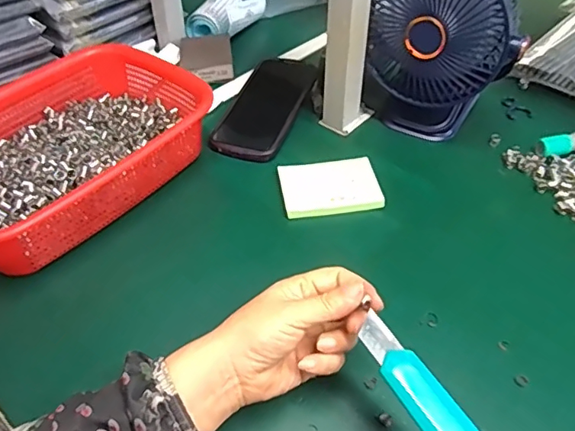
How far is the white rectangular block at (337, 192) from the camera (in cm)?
51.6
